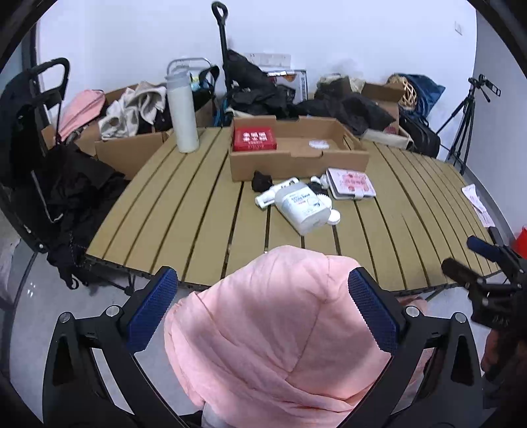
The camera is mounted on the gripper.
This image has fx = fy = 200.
[INFO] the pink garment located at (277,345) vs the white bottle located at (299,204) closest: pink garment
[INFO] true width of the white bottle located at (299,204) (cm): 8.5
[INFO] the cardboard box located at (293,158) distance to camera (cm): 38.7
[INFO] the pink garment located at (277,345) distance from the white bottle located at (299,204) (cm): 21.2
